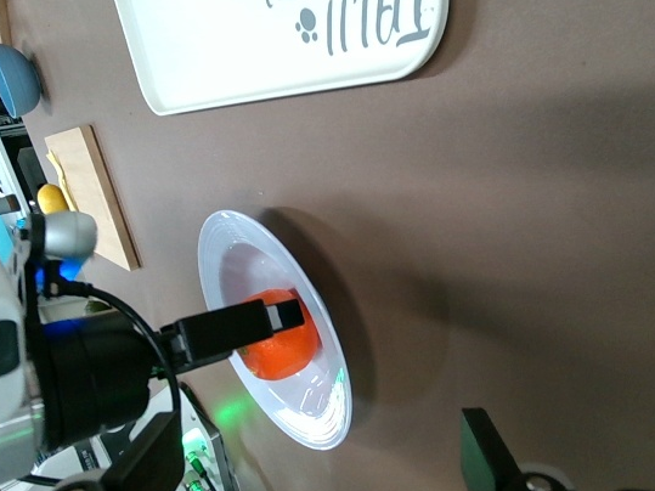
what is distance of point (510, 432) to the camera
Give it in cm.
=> 26.9 cm.
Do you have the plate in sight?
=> Yes.
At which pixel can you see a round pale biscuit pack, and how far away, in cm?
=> Can't see any round pale biscuit pack.
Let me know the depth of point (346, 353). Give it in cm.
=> 38.0 cm.
